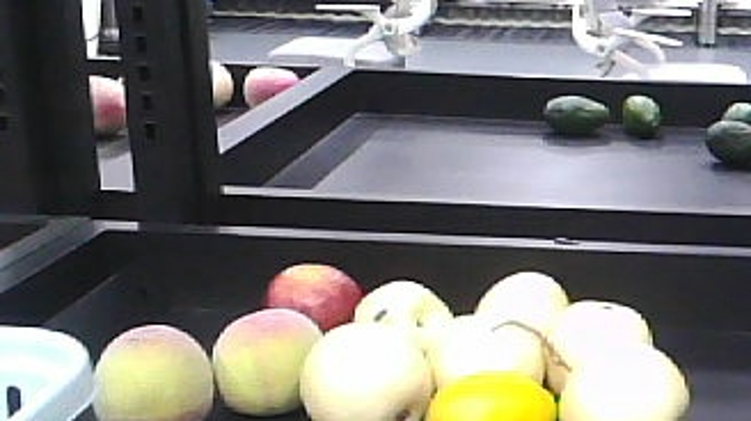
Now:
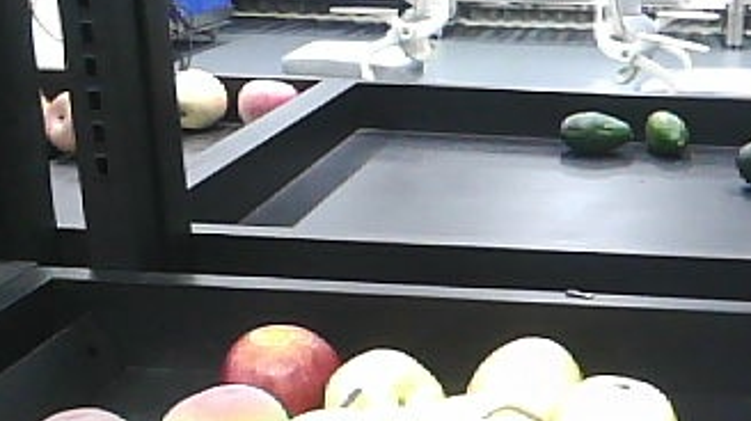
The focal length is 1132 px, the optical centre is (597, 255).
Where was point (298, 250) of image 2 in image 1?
[319, 207]
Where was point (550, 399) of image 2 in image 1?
[545, 317]
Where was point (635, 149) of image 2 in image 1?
[613, 131]
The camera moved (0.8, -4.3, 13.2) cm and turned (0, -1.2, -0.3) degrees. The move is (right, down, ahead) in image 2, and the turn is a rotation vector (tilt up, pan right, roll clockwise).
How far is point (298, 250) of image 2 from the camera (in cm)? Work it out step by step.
In image 1: (319, 207)
Lens distortion: small
Without the rotation = (319, 207) rotated by (0, 1.2, 0.3) degrees = (344, 206)
Disparity in x = 344 − 298 = 46 px
Pixels from centre = 344 − 597 = -253 px
Depth = (focal length × move right − pixels from centre × move ahead) / disparity = (1132 × 0.8 − (-253) × 13.2) / 46 = (905.6 − (-3339.6)) / 46 = 4245.2 / 46 = 92.3 cm
